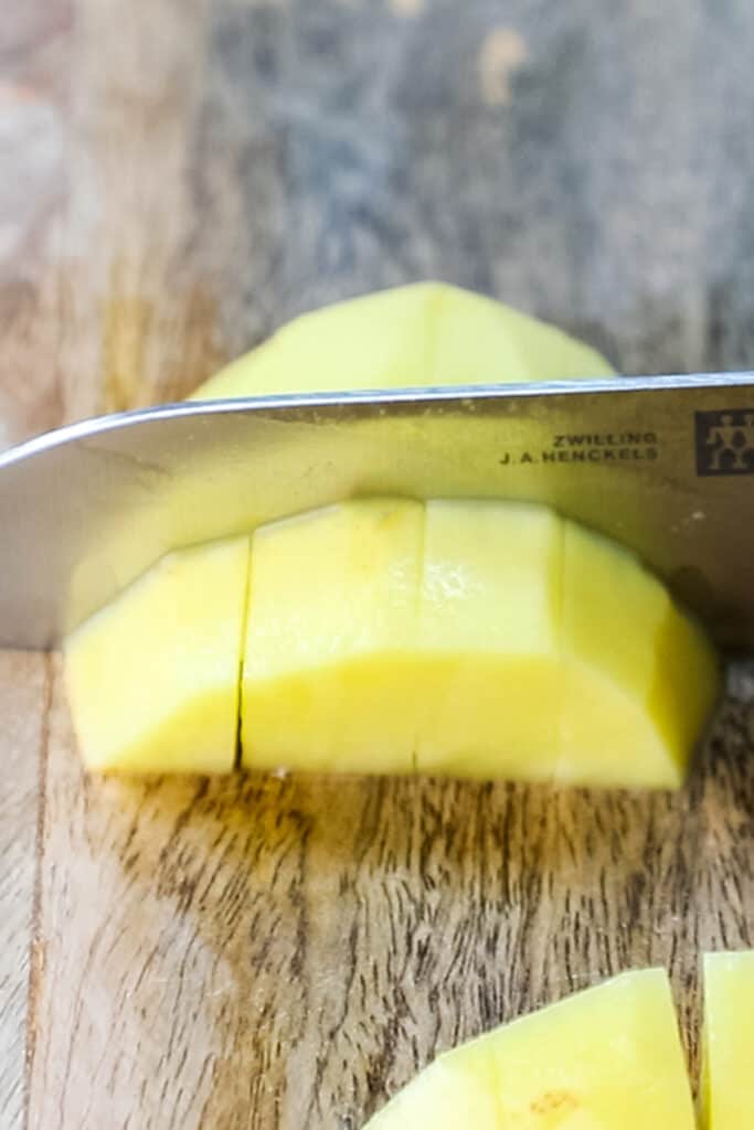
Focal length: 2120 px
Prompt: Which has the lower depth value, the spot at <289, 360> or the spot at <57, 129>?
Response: the spot at <289, 360>

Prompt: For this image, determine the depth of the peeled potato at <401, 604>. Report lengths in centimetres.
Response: 25 centimeters

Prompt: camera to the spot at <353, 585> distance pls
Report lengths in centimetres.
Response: 25 centimeters

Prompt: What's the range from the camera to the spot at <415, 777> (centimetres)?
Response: 26 centimeters

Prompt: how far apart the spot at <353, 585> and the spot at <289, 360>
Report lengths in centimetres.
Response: 4 centimeters

